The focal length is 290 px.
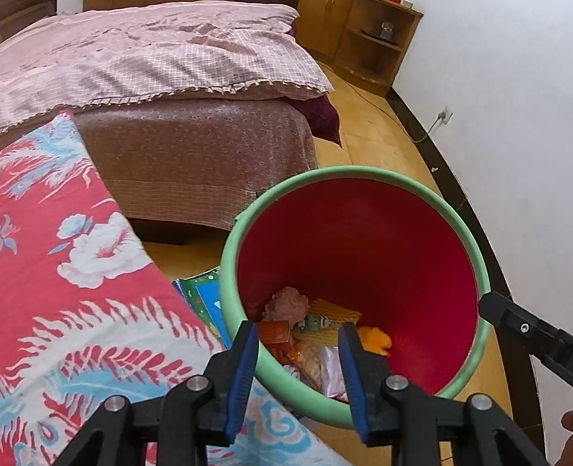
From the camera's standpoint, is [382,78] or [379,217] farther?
[382,78]

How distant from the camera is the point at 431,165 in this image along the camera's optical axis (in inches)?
55.97

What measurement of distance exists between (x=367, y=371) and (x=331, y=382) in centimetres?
28.4

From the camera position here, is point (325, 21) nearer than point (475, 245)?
No

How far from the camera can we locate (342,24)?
6.413 feet

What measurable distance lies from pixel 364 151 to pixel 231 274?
52.75 inches

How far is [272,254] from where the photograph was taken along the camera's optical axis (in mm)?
327

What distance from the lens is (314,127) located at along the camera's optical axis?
0.627 m

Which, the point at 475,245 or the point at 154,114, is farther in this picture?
the point at 154,114

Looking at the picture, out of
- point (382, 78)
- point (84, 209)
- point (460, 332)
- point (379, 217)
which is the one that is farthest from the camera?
point (382, 78)

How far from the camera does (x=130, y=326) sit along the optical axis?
136 millimetres

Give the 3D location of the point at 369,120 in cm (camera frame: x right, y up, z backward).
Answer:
(51.2, 72.0, -166.3)

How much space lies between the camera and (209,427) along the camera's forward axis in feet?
0.201

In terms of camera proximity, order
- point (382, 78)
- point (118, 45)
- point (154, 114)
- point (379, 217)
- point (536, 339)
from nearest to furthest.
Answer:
point (536, 339) < point (379, 217) < point (154, 114) < point (118, 45) < point (382, 78)

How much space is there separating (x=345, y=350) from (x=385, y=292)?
0.303 metres

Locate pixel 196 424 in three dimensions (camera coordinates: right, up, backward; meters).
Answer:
(-0.025, -0.050, -0.061)

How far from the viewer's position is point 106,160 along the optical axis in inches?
21.13

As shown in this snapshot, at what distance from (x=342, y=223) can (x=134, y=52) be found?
2.109 feet

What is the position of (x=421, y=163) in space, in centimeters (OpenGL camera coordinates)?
(75.2, 40.3, -145.7)

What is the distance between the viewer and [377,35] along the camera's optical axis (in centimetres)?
184.9

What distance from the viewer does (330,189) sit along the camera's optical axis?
29.6cm

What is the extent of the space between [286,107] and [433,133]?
1.249 m

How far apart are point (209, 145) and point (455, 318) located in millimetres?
520
